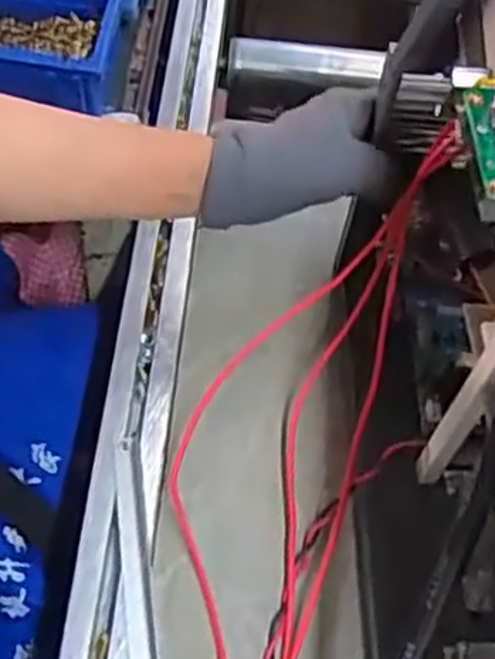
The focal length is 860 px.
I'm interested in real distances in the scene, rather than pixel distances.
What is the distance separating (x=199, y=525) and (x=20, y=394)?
0.646 ft

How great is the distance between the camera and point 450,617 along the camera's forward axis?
0.485 metres

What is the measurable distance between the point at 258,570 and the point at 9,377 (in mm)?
248

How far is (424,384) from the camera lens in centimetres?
53.4

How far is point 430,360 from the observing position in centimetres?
53.6

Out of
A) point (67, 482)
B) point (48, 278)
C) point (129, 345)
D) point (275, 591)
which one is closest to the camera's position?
point (275, 591)

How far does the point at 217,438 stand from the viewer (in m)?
0.521

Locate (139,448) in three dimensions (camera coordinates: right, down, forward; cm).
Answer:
(-6.3, 6.9, 51.4)

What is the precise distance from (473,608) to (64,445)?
0.296m

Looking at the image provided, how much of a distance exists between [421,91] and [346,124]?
0.045m

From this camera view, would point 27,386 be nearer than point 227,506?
No

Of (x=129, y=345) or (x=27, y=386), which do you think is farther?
(x=27, y=386)

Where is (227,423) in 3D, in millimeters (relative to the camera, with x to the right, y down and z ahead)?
(-12, 55, 526)

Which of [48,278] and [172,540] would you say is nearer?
[172,540]

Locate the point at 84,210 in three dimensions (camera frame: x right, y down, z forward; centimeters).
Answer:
(-8.8, -6.4, 46.2)

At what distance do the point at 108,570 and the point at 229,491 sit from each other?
79mm

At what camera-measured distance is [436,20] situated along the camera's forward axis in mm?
421

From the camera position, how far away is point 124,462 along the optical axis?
51.0 cm

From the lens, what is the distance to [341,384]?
53.8 cm

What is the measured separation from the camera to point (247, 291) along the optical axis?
1.939ft

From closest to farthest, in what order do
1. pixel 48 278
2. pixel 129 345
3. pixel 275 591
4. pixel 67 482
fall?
pixel 275 591 < pixel 129 345 < pixel 67 482 < pixel 48 278

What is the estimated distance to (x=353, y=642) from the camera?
0.477 m

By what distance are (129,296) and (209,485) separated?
0.137 meters
